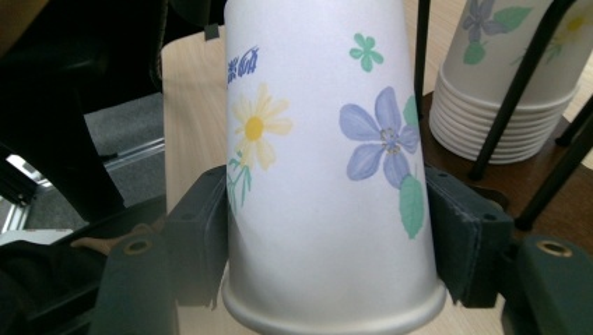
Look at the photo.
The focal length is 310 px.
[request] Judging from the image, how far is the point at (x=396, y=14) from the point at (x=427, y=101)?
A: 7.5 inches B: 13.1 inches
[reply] A: 7.5 inches
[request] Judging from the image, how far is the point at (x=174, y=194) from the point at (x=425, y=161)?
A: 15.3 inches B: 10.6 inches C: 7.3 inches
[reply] C: 7.3 inches
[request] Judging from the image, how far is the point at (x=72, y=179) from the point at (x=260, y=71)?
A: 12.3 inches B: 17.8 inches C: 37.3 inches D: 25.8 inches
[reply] B: 17.8 inches
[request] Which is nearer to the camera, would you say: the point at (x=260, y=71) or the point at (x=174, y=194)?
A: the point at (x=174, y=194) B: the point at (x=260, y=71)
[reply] B: the point at (x=260, y=71)
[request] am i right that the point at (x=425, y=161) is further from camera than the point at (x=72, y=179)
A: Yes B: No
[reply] B: No
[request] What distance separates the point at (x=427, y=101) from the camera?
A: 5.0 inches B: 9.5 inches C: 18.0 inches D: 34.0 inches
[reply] B: 9.5 inches
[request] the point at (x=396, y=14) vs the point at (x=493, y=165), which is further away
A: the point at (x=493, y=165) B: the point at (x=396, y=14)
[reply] A: the point at (x=493, y=165)
